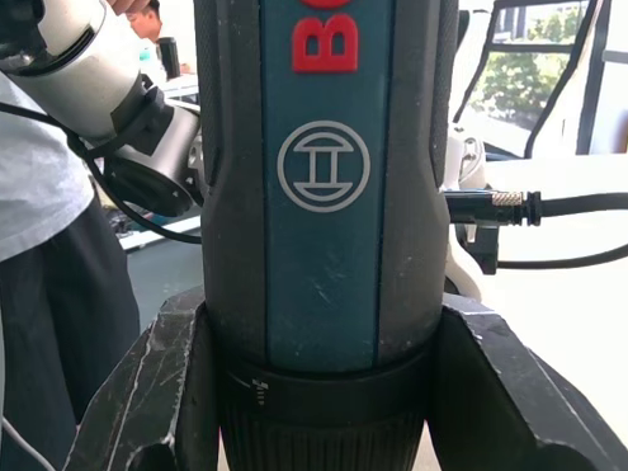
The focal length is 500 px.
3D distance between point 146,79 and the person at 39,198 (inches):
12.6
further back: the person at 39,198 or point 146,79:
person at 39,198
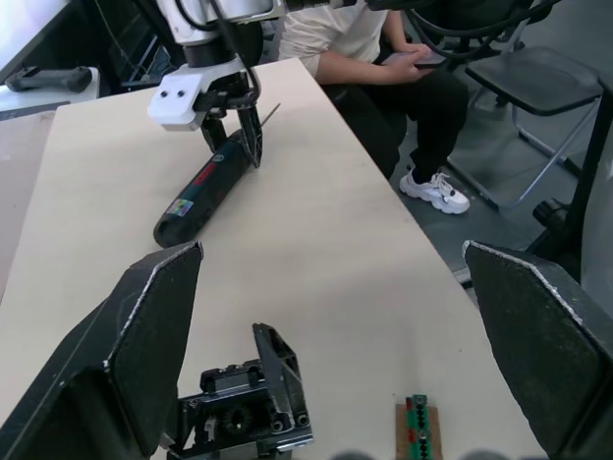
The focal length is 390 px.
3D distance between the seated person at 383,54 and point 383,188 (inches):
29.3
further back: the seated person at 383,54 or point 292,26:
seated person at 383,54
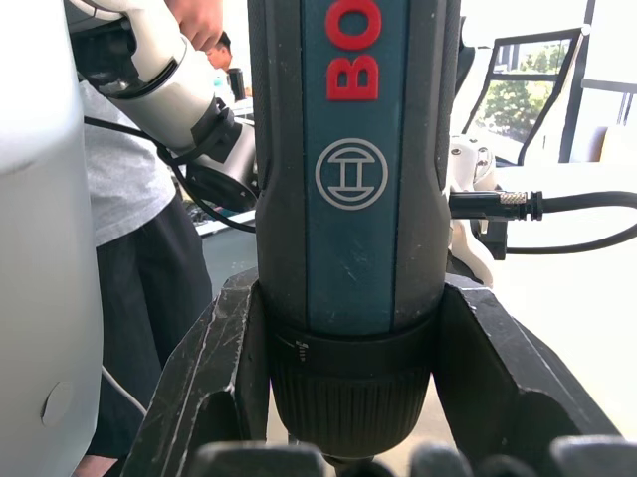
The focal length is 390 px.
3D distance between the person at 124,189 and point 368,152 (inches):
22.2
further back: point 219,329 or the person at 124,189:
person at 124,189
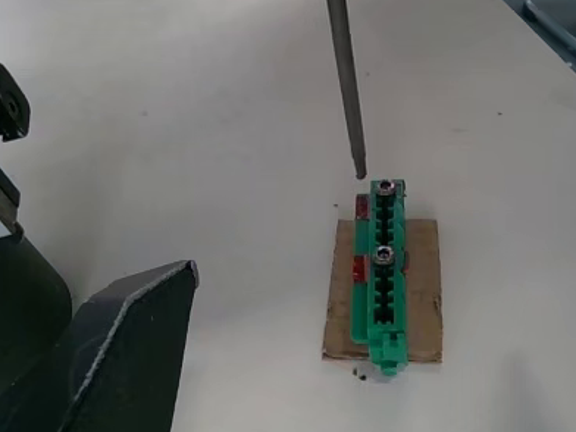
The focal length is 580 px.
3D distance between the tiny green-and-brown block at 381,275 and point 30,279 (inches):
3.2
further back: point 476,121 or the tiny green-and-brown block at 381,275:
point 476,121
